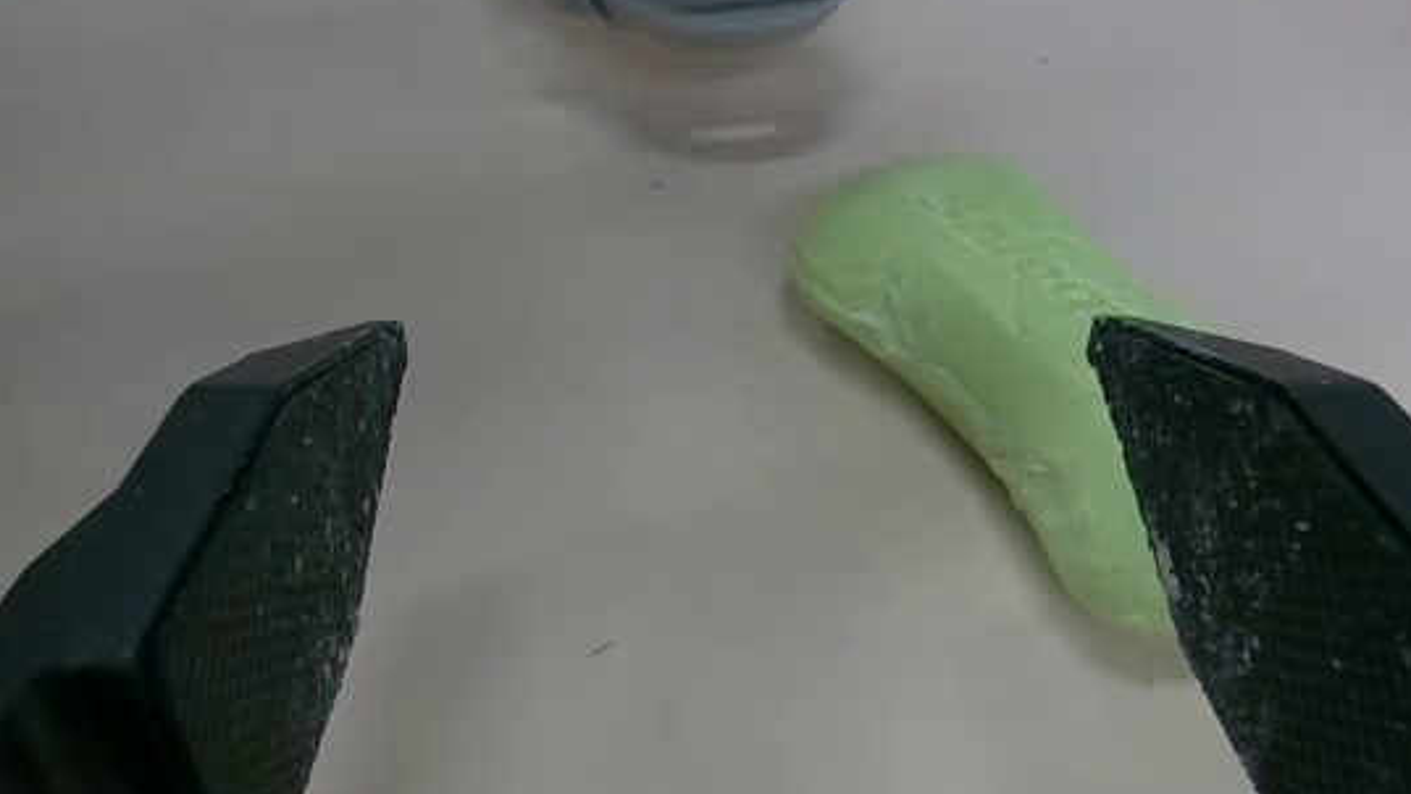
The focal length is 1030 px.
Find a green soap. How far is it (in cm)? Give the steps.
Location: (944, 264)
Opposite edges: (967, 439), (1138, 284)
Size in pixels = √((1138 − 967)² + (439 − 284)²) = 231 px
Actual size ≈ 3.6 cm
Depth = focal length × actual size / size in pixels = 1030 × 3.6 / 231 = 16.1 cm
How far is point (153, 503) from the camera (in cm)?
6.5
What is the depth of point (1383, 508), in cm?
6.4
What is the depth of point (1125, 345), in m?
0.099
